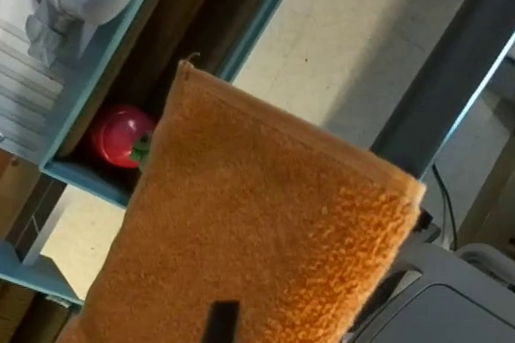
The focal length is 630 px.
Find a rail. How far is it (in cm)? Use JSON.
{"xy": [470, 59], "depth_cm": 20.8}
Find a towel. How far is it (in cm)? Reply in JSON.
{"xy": [248, 214], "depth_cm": 22.4}
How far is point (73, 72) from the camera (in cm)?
52.8
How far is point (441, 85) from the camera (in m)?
0.210
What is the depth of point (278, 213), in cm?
21.5
